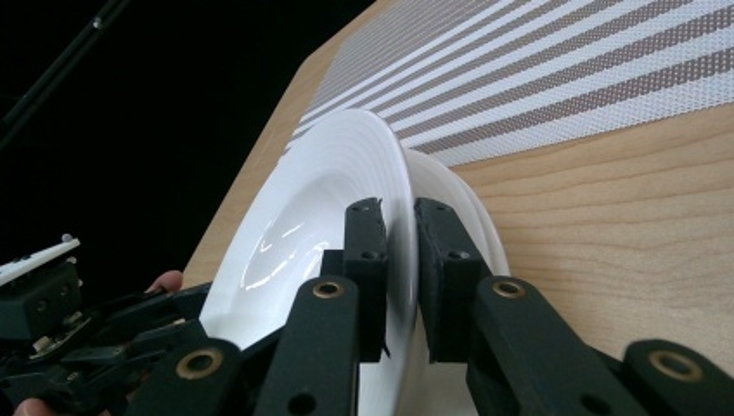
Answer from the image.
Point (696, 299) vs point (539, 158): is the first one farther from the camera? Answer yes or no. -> No
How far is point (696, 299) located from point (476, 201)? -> Around 76mm.
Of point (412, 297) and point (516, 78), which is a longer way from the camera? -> Point (516, 78) is more distant.
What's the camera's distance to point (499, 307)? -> Roughly 66mm from the viewpoint.
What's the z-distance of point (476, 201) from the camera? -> That's 158mm.
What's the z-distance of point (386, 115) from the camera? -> 325mm from the camera.
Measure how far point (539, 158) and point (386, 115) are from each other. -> Estimated: 172mm.
